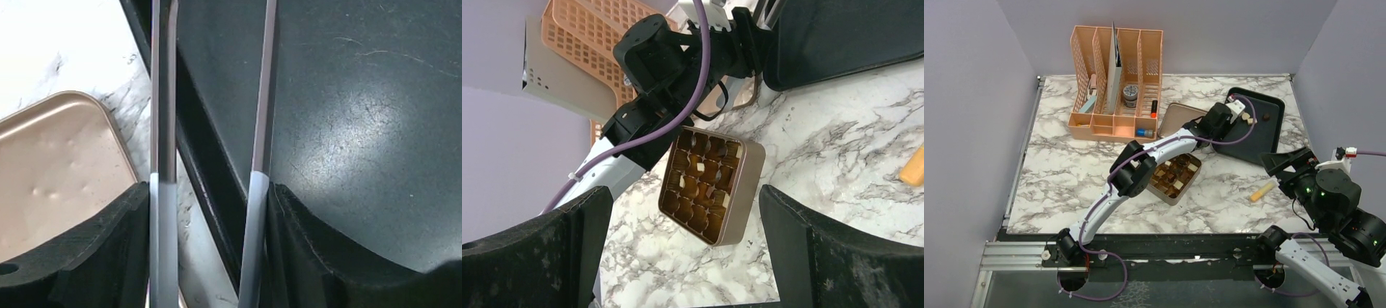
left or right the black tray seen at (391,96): right
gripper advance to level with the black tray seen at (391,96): 2.2 in
